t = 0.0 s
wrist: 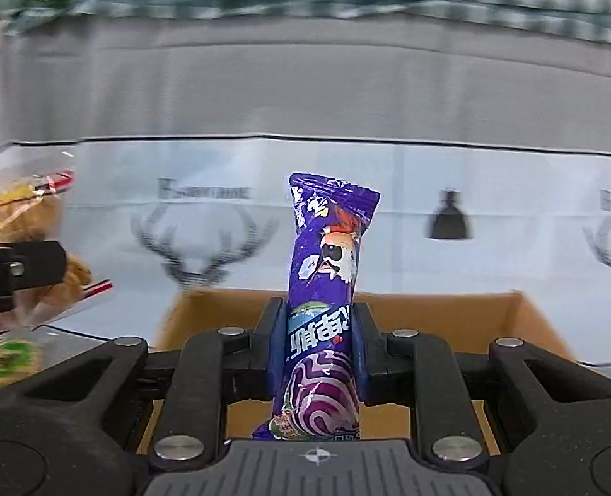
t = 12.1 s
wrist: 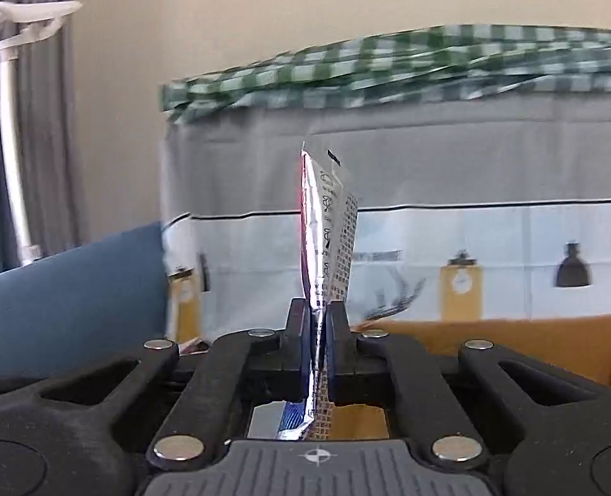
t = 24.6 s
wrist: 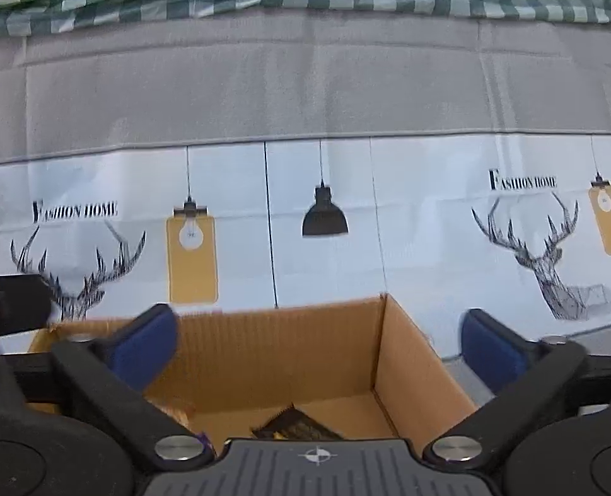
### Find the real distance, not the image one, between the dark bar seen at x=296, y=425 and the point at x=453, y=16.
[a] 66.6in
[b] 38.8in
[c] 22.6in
[c]

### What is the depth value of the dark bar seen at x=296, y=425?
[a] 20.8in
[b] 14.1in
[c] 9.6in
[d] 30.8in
[b]

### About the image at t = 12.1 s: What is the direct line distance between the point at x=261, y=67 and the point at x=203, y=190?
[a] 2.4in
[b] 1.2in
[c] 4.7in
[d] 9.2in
[d]

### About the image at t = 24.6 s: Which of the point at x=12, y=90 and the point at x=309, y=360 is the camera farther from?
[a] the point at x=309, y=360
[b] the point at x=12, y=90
[b]

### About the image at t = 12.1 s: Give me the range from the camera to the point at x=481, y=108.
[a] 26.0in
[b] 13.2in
[a]

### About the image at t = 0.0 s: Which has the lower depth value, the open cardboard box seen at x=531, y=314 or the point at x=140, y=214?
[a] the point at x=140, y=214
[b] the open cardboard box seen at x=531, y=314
[b]

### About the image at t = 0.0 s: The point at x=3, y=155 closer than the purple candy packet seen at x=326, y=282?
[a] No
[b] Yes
[a]

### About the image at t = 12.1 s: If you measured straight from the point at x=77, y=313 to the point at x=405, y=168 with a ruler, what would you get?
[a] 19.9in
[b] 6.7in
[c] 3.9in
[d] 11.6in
[a]

